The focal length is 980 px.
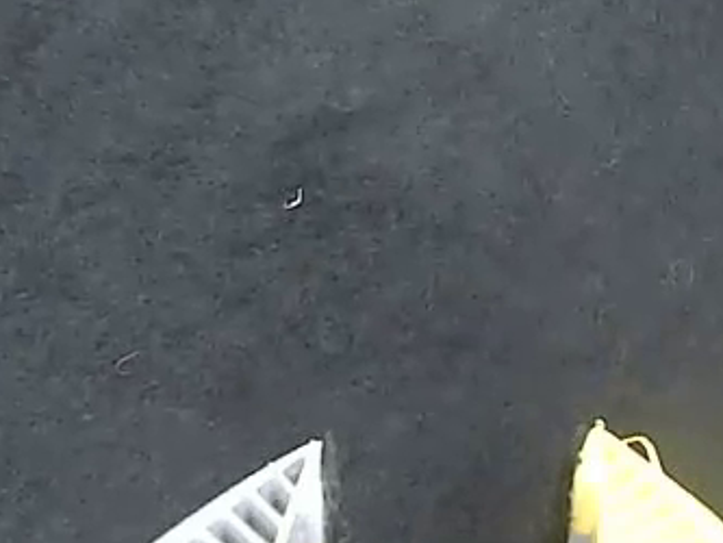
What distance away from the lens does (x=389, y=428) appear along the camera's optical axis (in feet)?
0.677

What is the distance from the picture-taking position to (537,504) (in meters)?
0.209

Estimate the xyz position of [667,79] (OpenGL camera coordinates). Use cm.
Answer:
(7.2, 4.6, -22.9)

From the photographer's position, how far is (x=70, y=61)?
0.686ft

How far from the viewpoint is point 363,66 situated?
8.61 inches

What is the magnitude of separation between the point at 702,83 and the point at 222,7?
11.2 cm

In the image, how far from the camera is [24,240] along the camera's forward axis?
202mm

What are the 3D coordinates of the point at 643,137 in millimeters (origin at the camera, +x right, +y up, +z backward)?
(66, 31, -226)

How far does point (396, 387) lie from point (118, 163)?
0.073m

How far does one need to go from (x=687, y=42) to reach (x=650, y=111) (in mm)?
20

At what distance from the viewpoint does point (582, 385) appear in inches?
8.45

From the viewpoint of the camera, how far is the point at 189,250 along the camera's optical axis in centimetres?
20.6

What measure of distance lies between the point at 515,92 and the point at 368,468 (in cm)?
9.0

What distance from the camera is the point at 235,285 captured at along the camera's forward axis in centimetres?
20.6

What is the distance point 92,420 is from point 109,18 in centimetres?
8.2

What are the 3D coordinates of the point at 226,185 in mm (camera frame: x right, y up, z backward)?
(-28, 18, -210)

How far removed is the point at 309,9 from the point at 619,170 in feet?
0.256

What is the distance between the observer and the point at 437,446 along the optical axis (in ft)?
0.680
